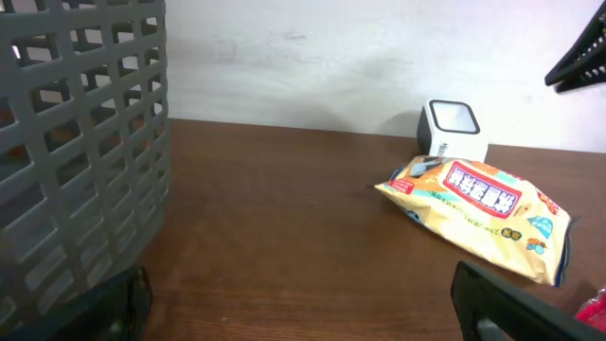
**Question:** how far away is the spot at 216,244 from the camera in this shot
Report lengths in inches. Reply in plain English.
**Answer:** It's about 13.3 inches away.

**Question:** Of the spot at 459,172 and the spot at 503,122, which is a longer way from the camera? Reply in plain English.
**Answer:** The spot at 503,122 lies farther out.

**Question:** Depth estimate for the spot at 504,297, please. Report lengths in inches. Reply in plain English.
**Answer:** About 2.9 inches.

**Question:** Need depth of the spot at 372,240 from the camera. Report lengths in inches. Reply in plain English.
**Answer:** The spot at 372,240 sits about 14.3 inches away.

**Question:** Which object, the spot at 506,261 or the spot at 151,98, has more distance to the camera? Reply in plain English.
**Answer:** The spot at 506,261 is further.

